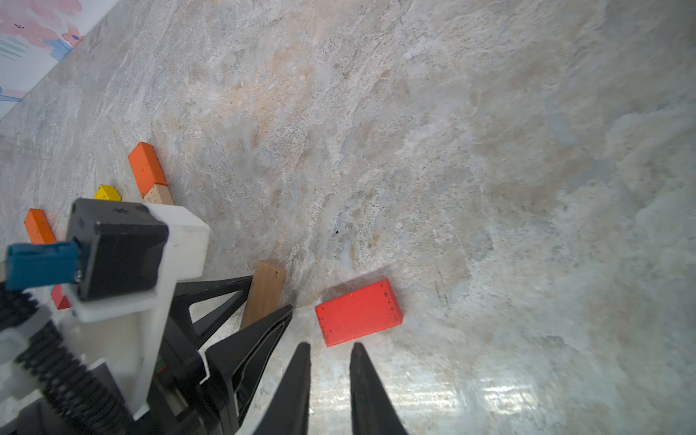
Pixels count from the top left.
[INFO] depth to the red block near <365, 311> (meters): 0.178
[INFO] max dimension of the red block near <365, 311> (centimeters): 6.2
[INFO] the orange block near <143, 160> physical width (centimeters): 3.3
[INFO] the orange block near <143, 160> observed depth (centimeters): 29.0
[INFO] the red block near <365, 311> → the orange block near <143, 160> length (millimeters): 301
